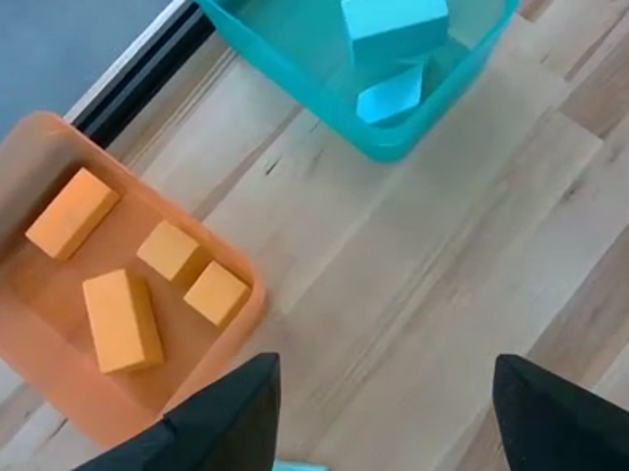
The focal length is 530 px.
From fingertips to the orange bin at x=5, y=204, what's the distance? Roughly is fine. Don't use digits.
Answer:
Three hundred thirty-four millimetres
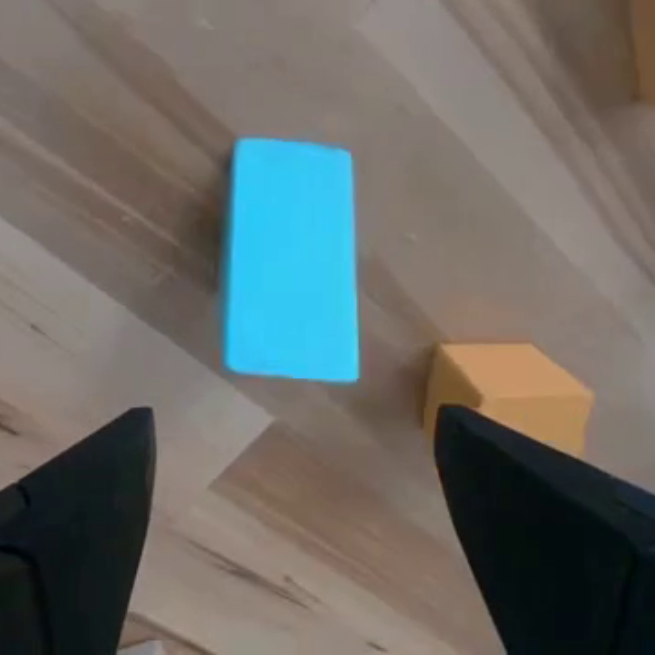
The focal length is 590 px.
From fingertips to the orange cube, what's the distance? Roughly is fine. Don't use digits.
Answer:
Sixty-three millimetres
